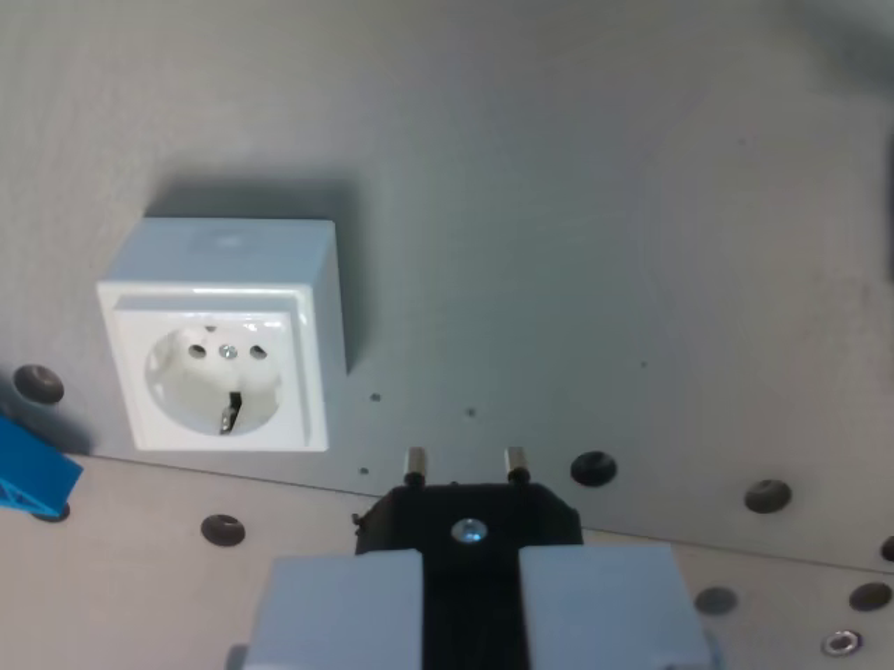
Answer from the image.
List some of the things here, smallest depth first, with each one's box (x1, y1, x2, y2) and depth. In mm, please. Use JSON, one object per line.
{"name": "white power socket", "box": [98, 219, 345, 451], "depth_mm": 256}
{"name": "blue plastic part", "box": [0, 417, 82, 516], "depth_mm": 309}
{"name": "metal screw", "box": [821, 630, 862, 657], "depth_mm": 376}

